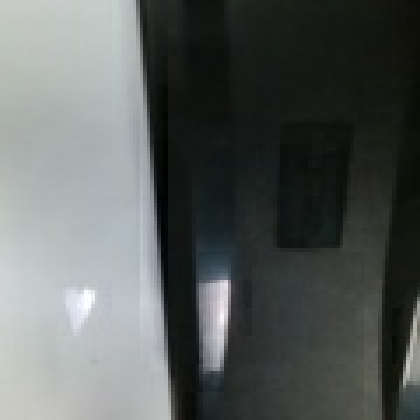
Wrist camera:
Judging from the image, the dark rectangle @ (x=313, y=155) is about 2.0 centimeters long.
